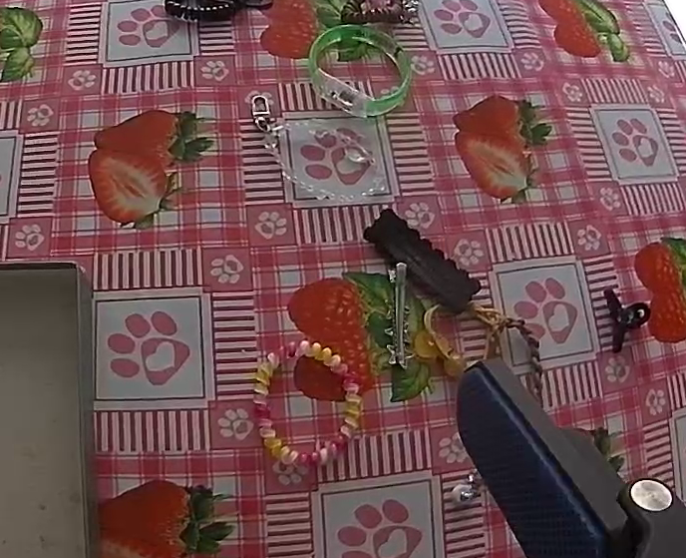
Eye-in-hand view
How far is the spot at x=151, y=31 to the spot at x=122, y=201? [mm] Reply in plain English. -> Between the spot at x=151, y=31 and the spot at x=122, y=201, the distance is 146 mm.
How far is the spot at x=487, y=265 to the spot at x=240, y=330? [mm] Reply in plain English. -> Between the spot at x=487, y=265 and the spot at x=240, y=330, the distance is 169 mm.
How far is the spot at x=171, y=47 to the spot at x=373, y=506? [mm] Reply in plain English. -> Between the spot at x=171, y=47 and the spot at x=373, y=506, the distance is 348 mm.
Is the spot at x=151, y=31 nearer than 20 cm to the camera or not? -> no
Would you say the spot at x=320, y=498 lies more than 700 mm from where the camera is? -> no
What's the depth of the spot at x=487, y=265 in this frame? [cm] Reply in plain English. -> From the viewpoint of this photo, the spot at x=487, y=265 is 41.0 cm away.
